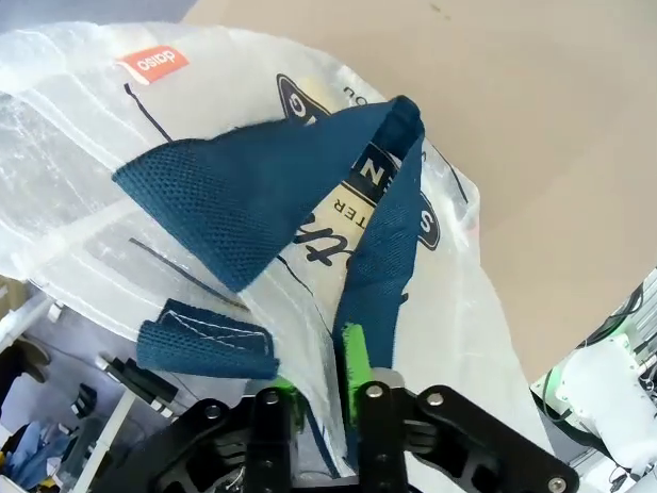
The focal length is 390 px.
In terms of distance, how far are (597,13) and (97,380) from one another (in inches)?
92.61

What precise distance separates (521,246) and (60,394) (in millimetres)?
2548

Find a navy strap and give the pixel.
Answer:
(384, 259)

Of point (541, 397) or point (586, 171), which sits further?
point (541, 397)

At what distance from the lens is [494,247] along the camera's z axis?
0.381 metres

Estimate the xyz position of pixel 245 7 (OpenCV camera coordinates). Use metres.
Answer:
(-0.075, -0.215, 0.297)

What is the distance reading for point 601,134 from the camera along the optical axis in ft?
1.061

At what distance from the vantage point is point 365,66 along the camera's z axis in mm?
316

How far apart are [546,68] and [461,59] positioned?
0.090 meters

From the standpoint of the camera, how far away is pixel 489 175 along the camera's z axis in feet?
1.149

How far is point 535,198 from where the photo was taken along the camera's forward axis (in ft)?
1.173

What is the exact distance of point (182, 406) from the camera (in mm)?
1773

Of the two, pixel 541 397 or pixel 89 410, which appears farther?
pixel 89 410

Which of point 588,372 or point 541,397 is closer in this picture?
point 588,372

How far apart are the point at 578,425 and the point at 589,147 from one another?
566 millimetres

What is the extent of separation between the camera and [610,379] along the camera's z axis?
1.702ft

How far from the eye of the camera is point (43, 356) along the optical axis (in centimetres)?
170.8

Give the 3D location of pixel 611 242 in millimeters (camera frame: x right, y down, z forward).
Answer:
(336, -6, 372)
